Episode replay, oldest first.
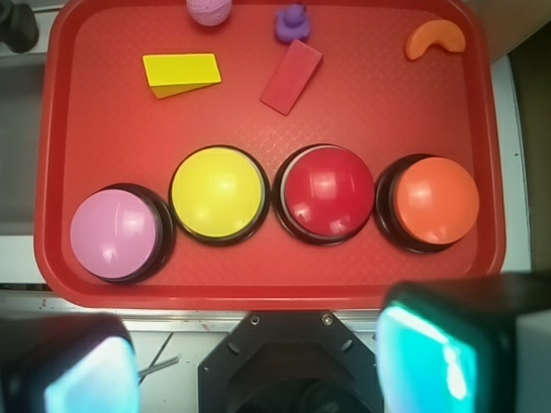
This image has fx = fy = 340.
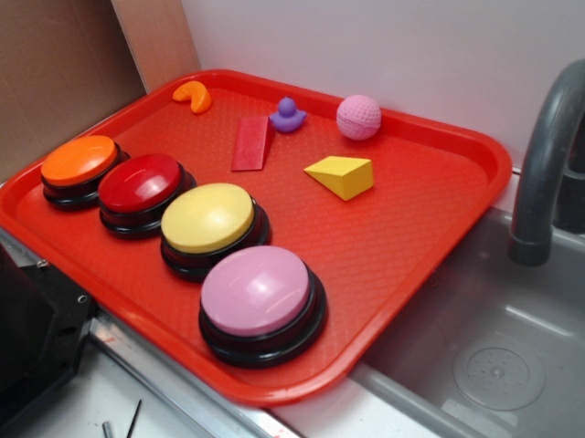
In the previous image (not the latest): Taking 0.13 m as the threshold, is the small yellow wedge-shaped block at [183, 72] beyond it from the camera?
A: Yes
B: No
A
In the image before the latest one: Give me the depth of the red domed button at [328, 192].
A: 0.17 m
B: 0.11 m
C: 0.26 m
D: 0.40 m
C
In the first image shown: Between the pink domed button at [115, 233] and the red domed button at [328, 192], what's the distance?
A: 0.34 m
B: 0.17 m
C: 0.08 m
B
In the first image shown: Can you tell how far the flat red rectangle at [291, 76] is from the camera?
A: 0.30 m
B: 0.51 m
A
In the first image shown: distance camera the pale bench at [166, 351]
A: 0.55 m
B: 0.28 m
B
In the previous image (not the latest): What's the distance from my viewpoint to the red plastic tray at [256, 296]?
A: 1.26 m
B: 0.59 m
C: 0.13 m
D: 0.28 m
D
